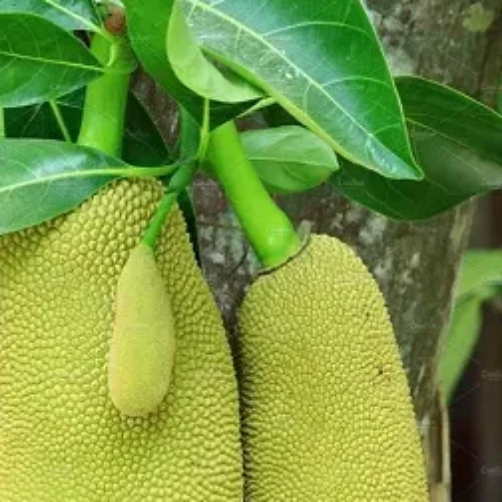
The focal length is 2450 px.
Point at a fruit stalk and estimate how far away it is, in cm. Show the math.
Location: (250, 198)
Opposite edges: (216, 130), (283, 259)
Apparent size = √((283 - 216)² + (259 - 130)²) = 145 px
Real size ≈ 8.2 cm
Distance = focal length · real size / apparent size = 2450 · 8.2 / 145 = 138.6 cm
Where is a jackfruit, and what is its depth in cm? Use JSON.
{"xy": [94, 473], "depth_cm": 126.3}
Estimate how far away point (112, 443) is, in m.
1.263
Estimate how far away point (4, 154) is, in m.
1.281
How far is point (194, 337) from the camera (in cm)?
130.5
